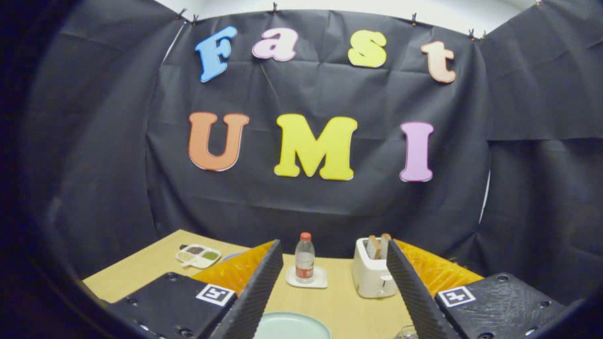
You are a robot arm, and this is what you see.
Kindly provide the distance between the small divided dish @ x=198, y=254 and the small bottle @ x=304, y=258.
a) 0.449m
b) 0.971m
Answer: a
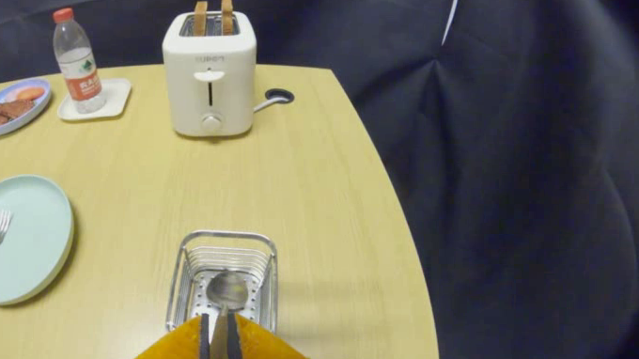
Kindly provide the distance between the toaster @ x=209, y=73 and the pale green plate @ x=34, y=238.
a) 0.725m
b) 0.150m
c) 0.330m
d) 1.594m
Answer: c
